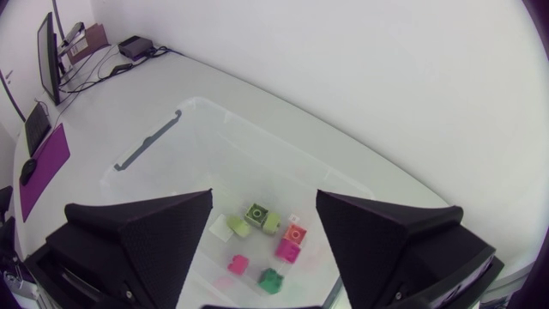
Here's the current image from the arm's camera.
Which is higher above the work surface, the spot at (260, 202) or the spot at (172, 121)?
the spot at (172, 121)
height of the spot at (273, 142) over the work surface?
171 millimetres
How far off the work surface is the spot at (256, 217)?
23 millimetres
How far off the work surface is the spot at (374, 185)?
0 millimetres
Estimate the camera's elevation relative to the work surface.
352 millimetres
